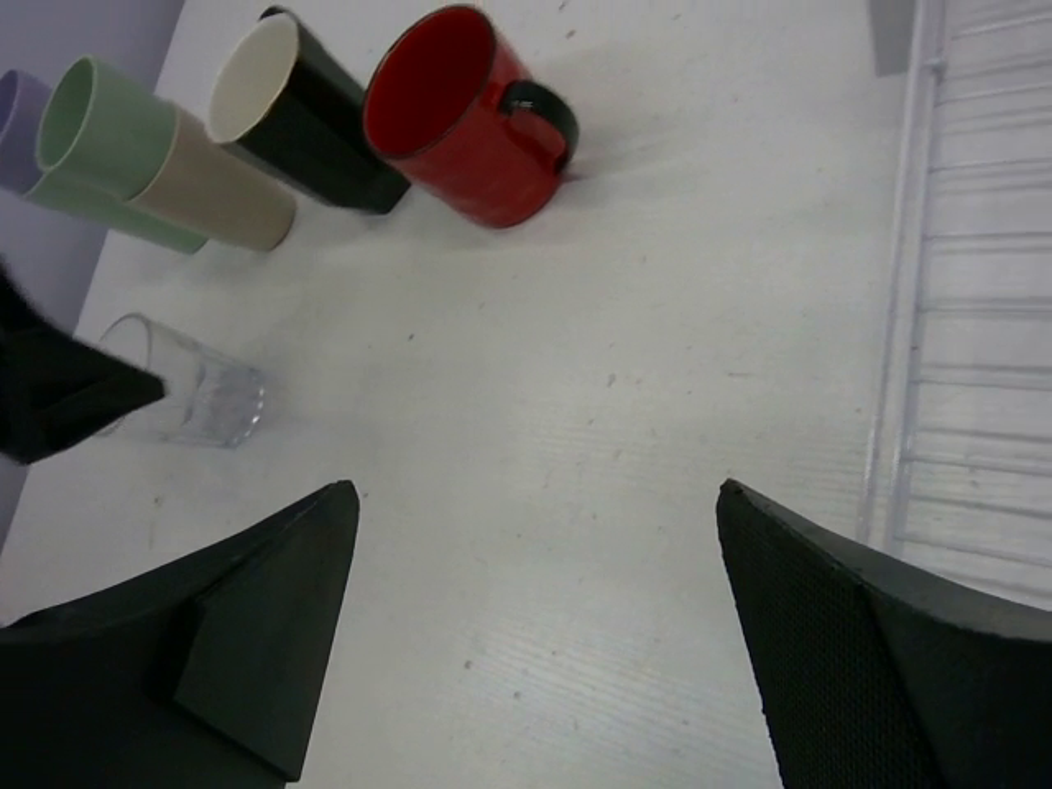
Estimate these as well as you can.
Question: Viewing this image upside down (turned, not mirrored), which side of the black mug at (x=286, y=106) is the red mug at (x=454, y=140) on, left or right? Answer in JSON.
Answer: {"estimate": "left"}

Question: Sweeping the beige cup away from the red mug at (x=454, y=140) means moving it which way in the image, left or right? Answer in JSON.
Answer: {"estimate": "left"}

